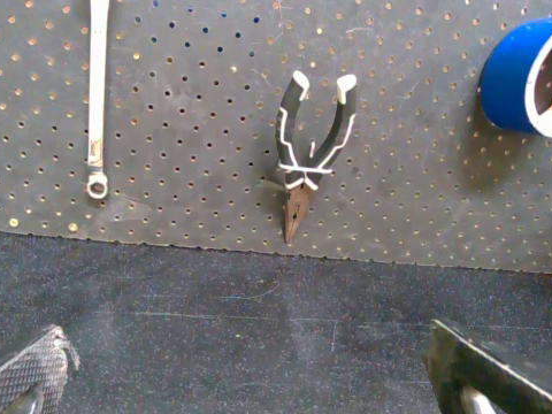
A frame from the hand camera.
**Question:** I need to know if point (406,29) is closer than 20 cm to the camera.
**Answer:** No

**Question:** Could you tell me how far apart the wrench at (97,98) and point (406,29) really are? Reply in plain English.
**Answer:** Straight line: 26.1 cm.

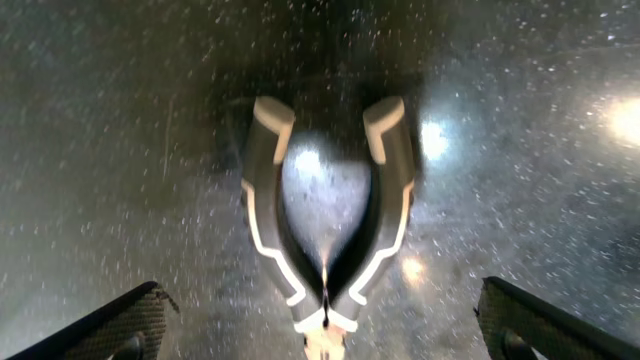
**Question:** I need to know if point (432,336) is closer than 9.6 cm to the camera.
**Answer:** No

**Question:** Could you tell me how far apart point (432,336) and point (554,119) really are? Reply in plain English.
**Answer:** Straight line: 12.4 cm.

